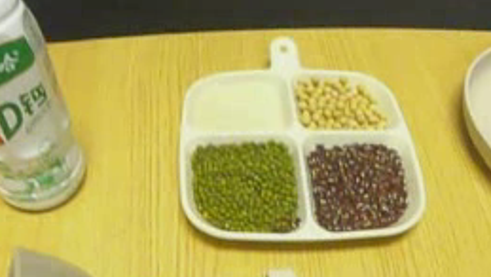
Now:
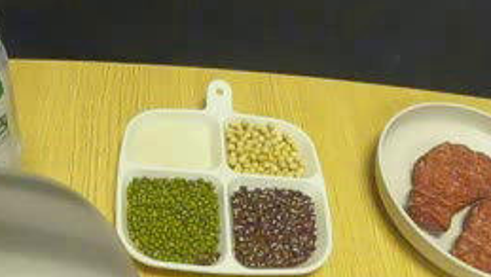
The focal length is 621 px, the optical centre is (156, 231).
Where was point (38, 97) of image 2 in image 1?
[93, 77]
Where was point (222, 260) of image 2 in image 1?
[303, 226]
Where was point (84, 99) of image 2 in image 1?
[140, 73]
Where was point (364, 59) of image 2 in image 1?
[437, 10]
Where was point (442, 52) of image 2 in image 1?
out of view
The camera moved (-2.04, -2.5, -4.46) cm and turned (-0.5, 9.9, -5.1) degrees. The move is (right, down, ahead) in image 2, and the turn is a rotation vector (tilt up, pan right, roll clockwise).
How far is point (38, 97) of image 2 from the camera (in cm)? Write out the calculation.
Match in image 1: (93, 77)
Lens distortion: too large to triangulate
Depth by eye: about 53.1 cm
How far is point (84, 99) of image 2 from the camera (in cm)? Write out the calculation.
Match in image 1: (140, 73)
Lens distortion: too large to triangulate
Depth by eye: about 53.2 cm
